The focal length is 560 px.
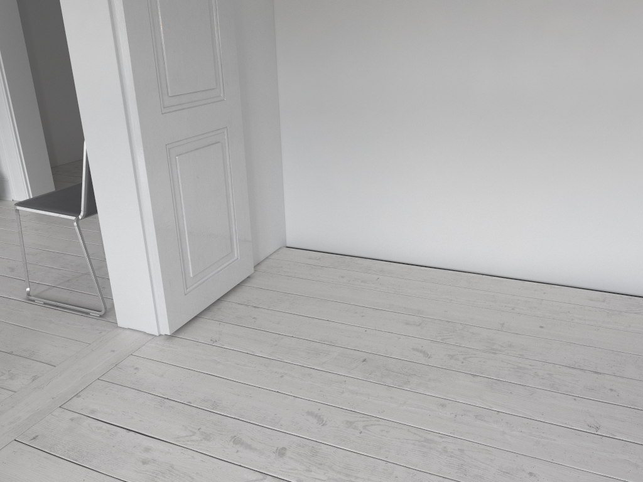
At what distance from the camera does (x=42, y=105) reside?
16.8 feet

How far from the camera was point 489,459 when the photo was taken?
5.19 ft

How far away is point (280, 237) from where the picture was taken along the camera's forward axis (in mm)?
3176

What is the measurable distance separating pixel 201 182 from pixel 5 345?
103cm

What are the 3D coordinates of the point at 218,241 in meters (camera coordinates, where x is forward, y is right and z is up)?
(2.48, -0.46, -0.01)

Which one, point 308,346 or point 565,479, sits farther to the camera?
point 308,346

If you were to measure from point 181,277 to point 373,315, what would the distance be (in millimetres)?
823

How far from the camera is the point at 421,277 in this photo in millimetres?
2741

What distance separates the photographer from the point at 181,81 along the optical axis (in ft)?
6.95

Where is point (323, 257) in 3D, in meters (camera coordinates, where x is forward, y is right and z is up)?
(3.03, 0.01, -0.10)

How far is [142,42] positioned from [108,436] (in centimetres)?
130

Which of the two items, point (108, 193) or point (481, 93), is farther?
point (481, 93)

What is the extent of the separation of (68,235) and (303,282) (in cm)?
169

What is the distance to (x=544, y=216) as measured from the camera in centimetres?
260

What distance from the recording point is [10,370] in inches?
81.8

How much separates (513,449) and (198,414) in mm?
977

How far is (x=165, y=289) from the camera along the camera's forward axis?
218 centimetres

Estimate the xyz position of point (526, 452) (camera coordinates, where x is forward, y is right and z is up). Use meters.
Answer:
(1.61, 0.59, -0.62)

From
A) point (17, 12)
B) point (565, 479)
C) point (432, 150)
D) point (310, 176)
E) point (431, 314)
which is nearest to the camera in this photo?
point (565, 479)

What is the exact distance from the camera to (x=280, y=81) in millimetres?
2919

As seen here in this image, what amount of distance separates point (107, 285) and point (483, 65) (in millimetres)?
2066

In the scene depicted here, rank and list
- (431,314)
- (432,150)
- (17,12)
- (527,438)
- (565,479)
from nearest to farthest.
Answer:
(565,479), (527,438), (431,314), (432,150), (17,12)

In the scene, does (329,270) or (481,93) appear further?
(329,270)
